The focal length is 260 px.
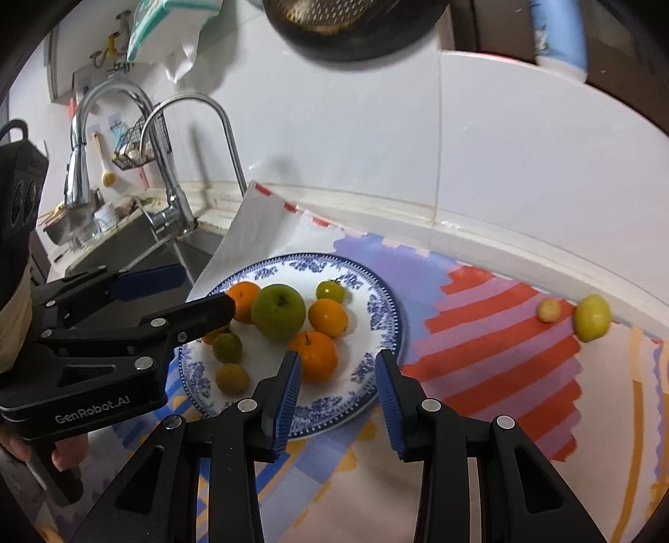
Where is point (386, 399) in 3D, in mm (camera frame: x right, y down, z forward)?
(18, 42, 90)

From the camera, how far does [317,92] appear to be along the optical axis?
252 millimetres

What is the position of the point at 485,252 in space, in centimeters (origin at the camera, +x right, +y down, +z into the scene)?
(16.6, -4.0, 25.5)

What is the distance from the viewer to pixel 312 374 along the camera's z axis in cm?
18.2

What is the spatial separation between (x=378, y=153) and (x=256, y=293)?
0.208m

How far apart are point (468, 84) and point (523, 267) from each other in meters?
0.203

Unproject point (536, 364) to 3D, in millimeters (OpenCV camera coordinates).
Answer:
(183, 71, 179)

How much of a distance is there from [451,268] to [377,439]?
0.670 ft

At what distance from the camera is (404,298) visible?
0.849 feet

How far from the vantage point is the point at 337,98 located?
0.246m

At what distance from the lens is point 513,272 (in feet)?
0.804

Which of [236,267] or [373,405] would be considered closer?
[373,405]

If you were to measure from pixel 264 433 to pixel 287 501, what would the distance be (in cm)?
11.8

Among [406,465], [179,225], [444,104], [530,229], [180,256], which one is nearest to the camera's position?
[406,465]

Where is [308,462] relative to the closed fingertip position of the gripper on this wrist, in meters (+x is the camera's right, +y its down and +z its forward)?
(-0.022, 0.086, 0.021)

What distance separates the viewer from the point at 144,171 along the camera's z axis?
72.4cm

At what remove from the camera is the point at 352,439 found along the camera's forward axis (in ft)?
0.530

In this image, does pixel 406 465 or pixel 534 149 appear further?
pixel 534 149

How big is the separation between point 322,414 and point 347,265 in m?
0.168

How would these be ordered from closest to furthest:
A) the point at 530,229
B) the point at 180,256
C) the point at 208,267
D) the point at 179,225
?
the point at 530,229
the point at 208,267
the point at 180,256
the point at 179,225

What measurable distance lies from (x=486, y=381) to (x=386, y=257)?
0.596ft

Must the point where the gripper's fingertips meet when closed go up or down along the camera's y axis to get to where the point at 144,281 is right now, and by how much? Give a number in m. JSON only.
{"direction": "up", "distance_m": 0.041}

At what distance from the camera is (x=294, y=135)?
314mm

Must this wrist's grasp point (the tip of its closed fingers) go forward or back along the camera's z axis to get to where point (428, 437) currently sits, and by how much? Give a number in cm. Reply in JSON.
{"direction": "back", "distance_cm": 6.6}

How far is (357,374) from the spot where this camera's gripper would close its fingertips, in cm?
7.0

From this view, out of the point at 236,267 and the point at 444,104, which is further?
the point at 236,267

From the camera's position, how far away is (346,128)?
0.270m
